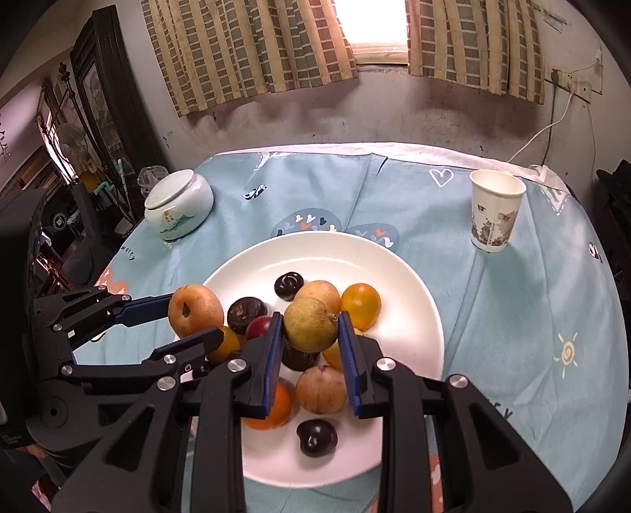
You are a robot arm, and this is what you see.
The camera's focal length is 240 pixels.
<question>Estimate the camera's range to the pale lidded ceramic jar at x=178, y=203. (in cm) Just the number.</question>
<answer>34.4</answer>
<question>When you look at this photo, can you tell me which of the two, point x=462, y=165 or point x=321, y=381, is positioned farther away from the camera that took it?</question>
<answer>point x=462, y=165</answer>
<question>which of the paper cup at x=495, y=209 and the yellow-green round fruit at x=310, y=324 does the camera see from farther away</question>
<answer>paper cup</answer>
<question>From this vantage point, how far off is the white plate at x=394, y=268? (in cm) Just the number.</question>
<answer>22.5</answer>
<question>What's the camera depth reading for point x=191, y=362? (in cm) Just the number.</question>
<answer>11.7</answer>
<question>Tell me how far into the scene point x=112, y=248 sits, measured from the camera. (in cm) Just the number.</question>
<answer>161.2</answer>
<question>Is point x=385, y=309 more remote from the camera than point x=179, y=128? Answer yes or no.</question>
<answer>No</answer>
